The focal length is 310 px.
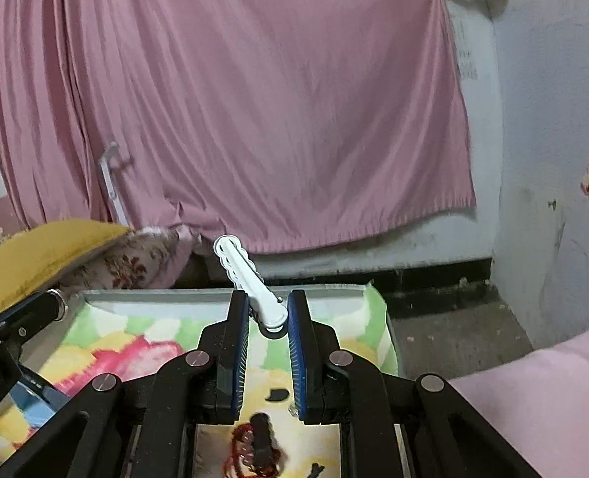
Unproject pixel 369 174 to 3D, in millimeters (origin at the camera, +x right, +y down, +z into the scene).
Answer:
(296, -246, 1144)

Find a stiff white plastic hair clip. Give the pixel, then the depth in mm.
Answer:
(244, 280), 134 mm

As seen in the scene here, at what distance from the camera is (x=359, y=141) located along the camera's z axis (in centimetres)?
109.4

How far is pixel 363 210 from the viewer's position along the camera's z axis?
1202mm

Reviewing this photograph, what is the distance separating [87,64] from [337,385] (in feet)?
5.088

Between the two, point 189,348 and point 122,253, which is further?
point 122,253

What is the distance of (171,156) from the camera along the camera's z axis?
1150 mm

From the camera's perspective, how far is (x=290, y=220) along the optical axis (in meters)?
1.264

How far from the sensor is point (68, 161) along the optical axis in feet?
3.830

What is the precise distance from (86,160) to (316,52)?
3.663 feet

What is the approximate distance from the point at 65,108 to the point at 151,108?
1.716 feet

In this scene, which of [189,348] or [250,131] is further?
[250,131]

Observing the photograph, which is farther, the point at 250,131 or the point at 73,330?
the point at 250,131

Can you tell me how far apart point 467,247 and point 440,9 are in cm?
104.4

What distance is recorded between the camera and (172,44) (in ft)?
3.110

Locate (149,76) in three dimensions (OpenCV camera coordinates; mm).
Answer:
(-571, -652, 990)

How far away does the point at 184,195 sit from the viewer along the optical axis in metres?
1.256

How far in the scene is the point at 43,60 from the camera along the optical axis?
0.873 metres
